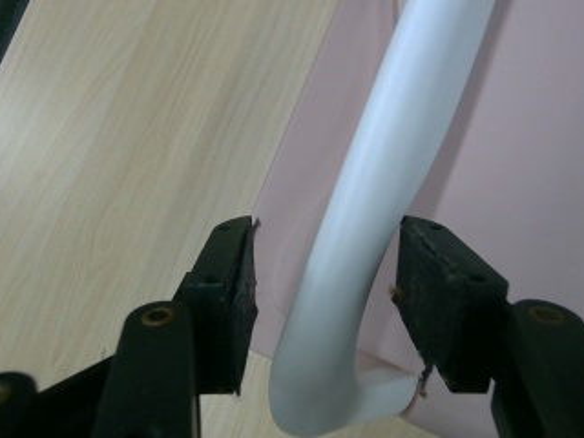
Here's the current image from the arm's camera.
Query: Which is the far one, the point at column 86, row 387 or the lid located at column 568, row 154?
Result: The lid located at column 568, row 154.
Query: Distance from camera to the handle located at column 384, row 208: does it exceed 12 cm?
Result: No.
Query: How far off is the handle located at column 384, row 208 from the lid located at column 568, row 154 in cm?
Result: About 11.9 cm.
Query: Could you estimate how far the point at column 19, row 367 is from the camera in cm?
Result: About 33.1 cm.
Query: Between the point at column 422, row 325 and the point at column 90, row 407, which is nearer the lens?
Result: The point at column 90, row 407.
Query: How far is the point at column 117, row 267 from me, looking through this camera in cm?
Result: About 32.6 cm.
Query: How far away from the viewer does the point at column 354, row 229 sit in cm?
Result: About 9.2 cm.
